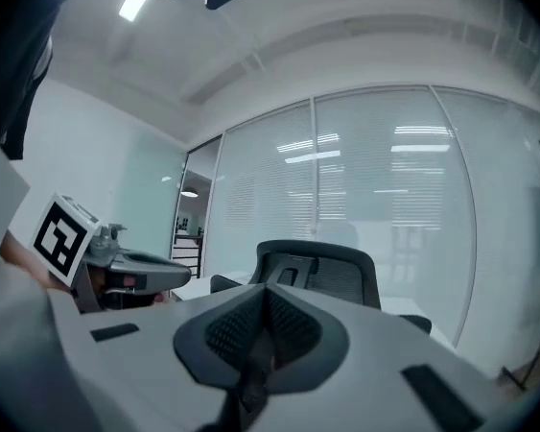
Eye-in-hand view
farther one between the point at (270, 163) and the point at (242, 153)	point at (242, 153)
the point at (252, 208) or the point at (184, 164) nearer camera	point at (252, 208)
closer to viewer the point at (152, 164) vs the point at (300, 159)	point at (300, 159)
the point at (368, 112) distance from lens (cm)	81.2
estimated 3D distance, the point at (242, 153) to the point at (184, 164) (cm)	117.5
